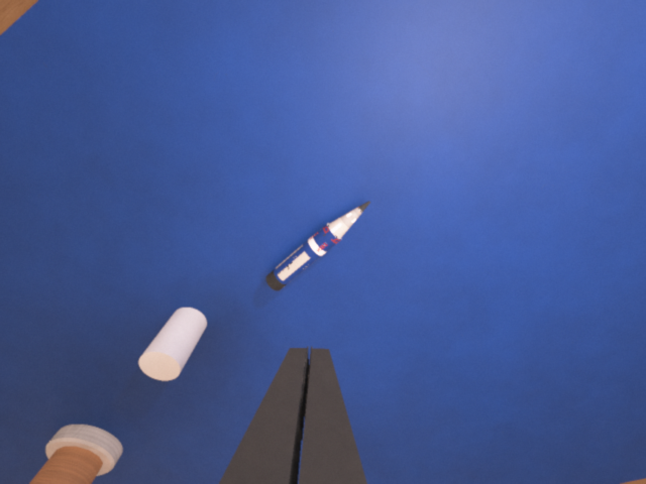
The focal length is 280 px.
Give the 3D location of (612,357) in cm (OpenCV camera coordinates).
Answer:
(32.1, 12.8, 30.7)

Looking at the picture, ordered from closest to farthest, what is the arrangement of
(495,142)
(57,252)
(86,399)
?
(495,142) → (57,252) → (86,399)

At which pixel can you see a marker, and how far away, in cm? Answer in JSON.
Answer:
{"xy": [312, 249], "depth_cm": 23.6}

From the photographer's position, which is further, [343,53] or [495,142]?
[495,142]

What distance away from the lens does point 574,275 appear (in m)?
0.263

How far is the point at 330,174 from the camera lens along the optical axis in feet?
0.744

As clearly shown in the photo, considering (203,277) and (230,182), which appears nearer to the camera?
(230,182)

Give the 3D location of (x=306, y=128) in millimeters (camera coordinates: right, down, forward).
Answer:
(-13, -87, 212)

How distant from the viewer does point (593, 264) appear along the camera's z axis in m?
0.258

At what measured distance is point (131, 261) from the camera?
26.5 cm

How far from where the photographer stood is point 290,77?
0.197 meters

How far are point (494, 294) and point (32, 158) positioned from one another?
1.397ft

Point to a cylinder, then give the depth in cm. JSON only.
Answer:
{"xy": [173, 345], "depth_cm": 24.5}

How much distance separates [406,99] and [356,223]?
0.102m

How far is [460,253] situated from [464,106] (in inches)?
4.89

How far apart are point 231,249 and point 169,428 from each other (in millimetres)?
301

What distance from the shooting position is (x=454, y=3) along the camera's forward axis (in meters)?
0.178

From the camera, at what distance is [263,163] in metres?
0.224

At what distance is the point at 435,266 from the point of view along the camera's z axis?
10.31 inches
